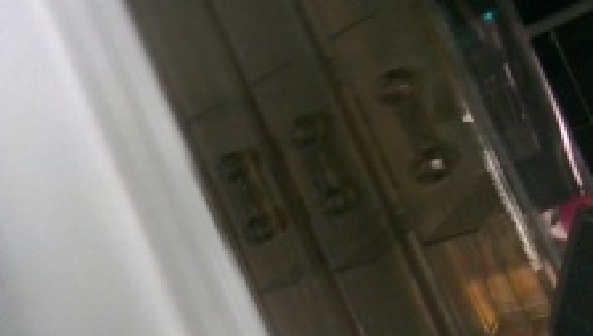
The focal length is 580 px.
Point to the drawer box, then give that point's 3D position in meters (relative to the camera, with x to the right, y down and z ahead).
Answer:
(340, 191), at (0.014, 0.008, 0.196)

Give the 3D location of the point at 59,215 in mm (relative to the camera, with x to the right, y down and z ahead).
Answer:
(-72, 14, 166)

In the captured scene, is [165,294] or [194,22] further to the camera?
[194,22]

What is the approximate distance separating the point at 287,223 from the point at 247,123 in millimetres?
39

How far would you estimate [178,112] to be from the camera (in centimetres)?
22.2

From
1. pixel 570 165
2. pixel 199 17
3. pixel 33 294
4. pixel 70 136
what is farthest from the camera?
pixel 570 165

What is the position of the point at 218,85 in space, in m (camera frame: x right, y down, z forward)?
(-0.029, -0.030, 0.212)

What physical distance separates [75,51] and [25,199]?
62mm

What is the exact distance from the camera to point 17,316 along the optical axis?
0.474 ft

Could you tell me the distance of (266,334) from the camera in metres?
0.222

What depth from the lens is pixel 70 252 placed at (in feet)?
0.540

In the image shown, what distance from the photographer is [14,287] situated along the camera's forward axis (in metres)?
0.147

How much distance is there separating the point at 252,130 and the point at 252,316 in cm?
7.1

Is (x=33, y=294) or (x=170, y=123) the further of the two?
(x=170, y=123)

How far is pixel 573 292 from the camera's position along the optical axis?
91mm

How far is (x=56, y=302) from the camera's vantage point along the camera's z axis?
15.5 centimetres

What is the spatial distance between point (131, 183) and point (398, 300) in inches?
3.86

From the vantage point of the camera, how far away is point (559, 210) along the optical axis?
0.903ft
